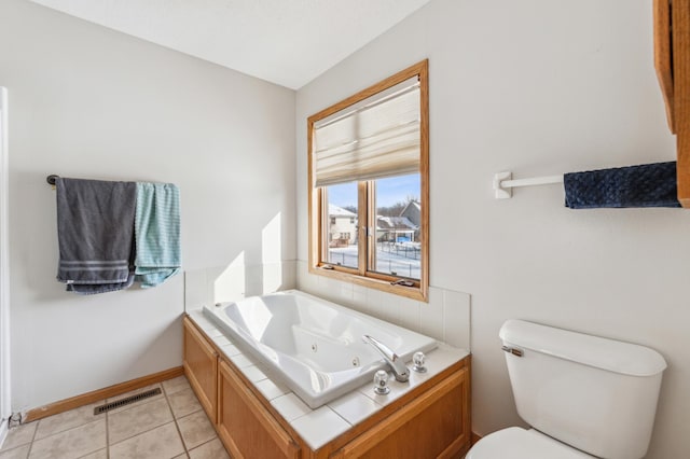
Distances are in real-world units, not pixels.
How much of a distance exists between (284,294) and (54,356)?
149cm

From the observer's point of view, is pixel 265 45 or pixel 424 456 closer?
pixel 424 456

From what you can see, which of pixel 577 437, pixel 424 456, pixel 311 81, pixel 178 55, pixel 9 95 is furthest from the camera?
pixel 311 81

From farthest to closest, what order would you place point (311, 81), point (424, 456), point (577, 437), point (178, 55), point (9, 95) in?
1. point (311, 81)
2. point (178, 55)
3. point (9, 95)
4. point (424, 456)
5. point (577, 437)

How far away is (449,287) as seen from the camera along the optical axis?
177 centimetres

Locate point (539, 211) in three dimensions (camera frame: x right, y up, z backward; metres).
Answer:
(0.88, 0.08, -1.42)

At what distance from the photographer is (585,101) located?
4.20 ft

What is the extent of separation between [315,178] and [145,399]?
2.06 metres

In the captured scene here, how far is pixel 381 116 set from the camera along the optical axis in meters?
2.16

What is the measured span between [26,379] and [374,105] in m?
2.78

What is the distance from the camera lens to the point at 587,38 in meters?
1.26

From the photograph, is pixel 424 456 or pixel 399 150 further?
pixel 399 150

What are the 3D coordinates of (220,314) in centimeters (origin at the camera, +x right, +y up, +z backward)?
(-86, -58, -215)

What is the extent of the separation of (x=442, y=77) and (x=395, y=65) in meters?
0.40

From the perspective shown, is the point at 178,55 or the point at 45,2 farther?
the point at 178,55

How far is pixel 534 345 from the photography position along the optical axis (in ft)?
4.21

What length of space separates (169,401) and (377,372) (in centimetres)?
160

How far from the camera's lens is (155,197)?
2.18 metres

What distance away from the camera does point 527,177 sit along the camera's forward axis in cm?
145

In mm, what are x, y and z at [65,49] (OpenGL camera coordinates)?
(-1737, 1121, -1936)

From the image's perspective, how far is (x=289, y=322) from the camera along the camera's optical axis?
252cm

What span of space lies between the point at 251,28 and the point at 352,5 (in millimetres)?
697

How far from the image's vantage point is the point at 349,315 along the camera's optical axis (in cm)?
214
